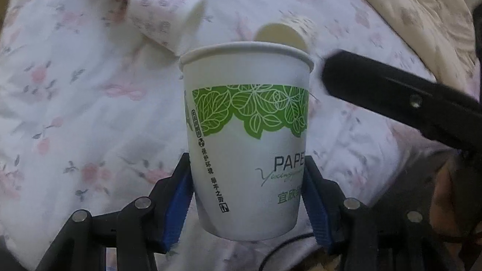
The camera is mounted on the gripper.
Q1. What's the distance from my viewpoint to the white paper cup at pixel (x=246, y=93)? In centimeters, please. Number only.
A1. 9

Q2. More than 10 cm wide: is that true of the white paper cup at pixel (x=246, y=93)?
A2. Nope

